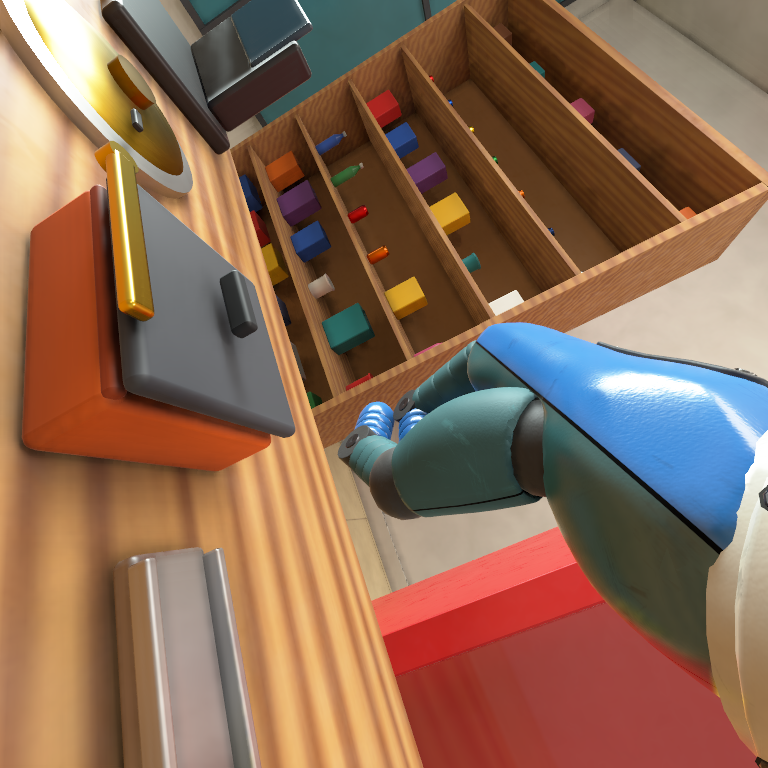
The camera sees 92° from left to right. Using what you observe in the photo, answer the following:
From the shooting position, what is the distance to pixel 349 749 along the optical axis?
10.19 inches

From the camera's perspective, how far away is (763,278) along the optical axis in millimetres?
2394

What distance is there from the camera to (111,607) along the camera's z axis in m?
0.162

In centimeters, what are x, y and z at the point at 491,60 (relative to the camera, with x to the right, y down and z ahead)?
(63.4, -190.9, 218.4)

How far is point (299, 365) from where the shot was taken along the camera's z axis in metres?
2.037

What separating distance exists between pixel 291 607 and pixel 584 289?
1.622m

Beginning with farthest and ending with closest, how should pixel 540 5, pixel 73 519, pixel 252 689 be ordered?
pixel 540 5 → pixel 252 689 → pixel 73 519

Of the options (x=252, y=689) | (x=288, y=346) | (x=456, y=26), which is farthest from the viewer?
(x=456, y=26)

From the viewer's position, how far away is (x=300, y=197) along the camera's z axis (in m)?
2.326

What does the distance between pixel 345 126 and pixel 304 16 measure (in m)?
2.328

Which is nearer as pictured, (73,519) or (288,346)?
(73,519)

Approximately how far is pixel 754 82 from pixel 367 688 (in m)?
4.524

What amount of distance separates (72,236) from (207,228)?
0.920 feet

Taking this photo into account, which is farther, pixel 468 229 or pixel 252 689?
pixel 468 229

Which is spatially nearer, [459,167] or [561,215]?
[561,215]

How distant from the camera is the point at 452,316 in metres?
2.060

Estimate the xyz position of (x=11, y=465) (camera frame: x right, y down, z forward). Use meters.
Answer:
(-0.153, 0.034, 0.152)

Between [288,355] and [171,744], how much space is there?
0.404 m

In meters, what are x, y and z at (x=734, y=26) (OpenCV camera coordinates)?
(2.600, -2.652, 2.746)

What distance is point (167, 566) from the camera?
0.180 meters

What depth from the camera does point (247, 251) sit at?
21.23 inches

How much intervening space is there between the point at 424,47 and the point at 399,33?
1.104 m

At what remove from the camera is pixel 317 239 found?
2173mm
